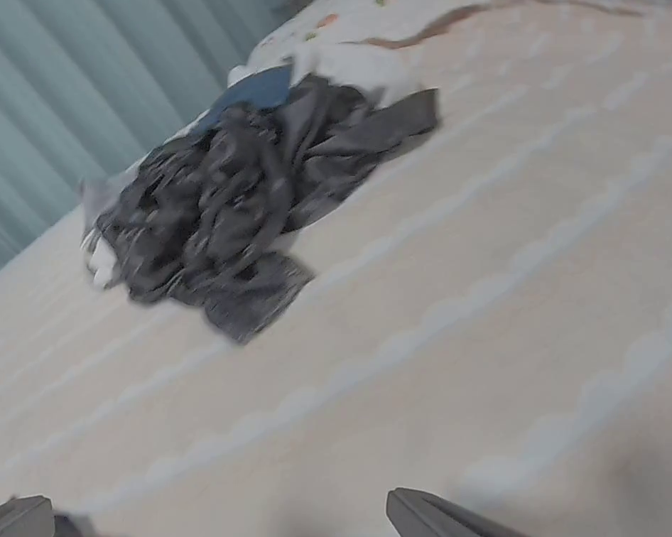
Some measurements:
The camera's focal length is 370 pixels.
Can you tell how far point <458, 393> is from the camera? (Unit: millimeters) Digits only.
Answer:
165
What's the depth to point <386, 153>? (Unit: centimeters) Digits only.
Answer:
37.4
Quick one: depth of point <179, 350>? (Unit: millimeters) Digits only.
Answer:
239
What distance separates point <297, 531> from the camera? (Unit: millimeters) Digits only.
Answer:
128
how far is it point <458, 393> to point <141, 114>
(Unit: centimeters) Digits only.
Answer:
157.1
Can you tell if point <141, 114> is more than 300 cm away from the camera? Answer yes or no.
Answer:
No
